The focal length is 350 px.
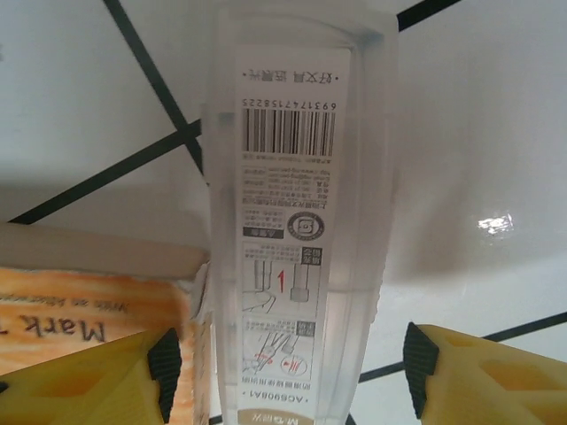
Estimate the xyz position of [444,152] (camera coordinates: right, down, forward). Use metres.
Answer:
(0.043, -0.017, 0.094)

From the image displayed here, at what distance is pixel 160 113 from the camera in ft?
0.317

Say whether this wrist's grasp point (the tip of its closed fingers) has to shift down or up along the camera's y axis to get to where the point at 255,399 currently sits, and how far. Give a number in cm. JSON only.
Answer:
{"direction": "down", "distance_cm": 2.1}

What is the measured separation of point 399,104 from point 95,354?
9.3cm

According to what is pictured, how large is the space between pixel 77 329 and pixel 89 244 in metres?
0.025

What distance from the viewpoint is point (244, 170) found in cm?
8.2

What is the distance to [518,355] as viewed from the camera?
71mm

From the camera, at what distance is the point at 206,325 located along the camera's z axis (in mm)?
112

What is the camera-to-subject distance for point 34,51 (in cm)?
9.4

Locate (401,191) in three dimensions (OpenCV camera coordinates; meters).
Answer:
(0.033, -0.007, 0.098)

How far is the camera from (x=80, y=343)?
0.101m

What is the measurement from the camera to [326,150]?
0.260 feet

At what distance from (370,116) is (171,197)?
62 mm

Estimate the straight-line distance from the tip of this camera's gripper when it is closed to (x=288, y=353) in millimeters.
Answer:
6

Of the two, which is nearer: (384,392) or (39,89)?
(39,89)

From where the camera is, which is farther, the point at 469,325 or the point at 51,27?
the point at 469,325

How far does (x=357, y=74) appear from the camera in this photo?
0.088m

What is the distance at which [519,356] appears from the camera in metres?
0.070

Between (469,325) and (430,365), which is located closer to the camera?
(430,365)

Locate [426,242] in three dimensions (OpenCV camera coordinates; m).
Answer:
(0.042, 0.008, 0.103)

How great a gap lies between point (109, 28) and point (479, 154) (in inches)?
4.05

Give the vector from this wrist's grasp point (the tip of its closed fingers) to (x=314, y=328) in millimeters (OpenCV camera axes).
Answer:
(6, -4, 0)

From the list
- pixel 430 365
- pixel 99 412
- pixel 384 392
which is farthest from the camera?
pixel 384 392

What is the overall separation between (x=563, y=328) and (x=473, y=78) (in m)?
0.084

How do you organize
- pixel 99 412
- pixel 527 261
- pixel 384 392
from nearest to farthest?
pixel 99 412 < pixel 527 261 < pixel 384 392

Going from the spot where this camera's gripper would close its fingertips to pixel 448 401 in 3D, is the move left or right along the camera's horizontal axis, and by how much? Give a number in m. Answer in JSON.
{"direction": "right", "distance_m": 0.031}

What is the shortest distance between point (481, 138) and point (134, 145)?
0.314 ft
